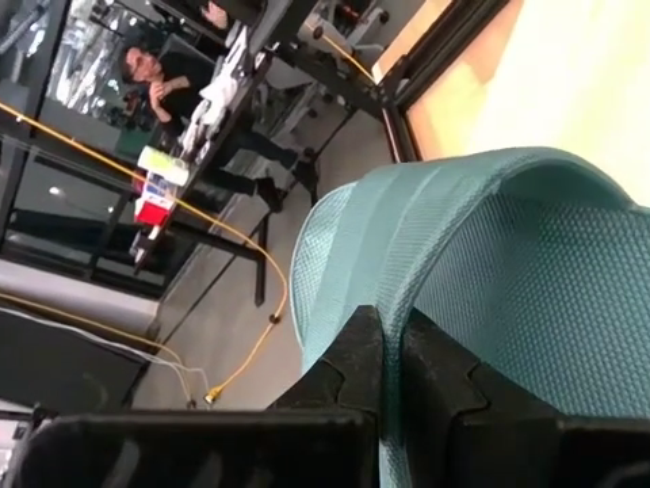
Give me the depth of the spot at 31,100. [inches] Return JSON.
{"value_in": 136.3}
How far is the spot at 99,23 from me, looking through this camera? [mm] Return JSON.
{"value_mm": 3070}
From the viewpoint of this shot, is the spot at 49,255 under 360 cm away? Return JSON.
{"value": false}
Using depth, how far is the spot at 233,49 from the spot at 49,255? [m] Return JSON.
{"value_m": 3.692}
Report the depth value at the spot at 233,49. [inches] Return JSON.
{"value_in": 82.9}
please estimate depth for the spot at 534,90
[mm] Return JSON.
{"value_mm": 421}
